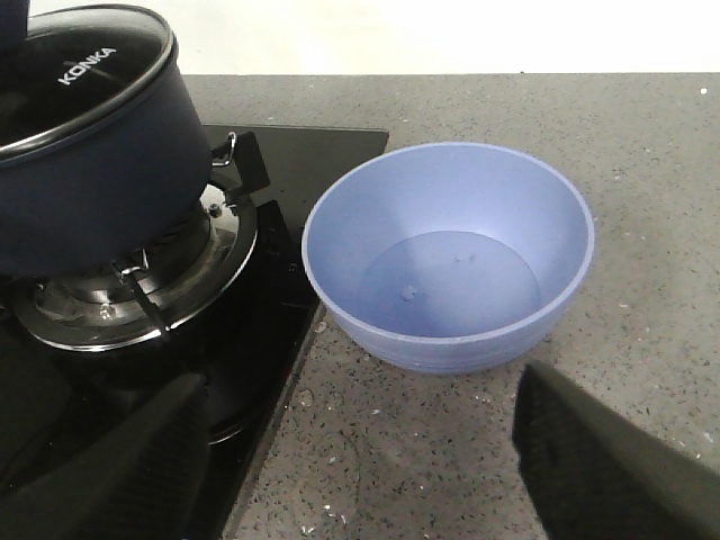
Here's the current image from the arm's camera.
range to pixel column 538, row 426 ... 4.1 in
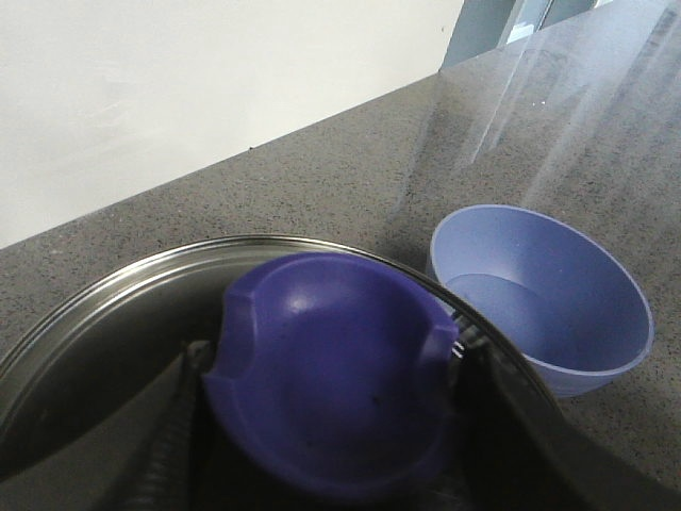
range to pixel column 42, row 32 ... 11.6 in
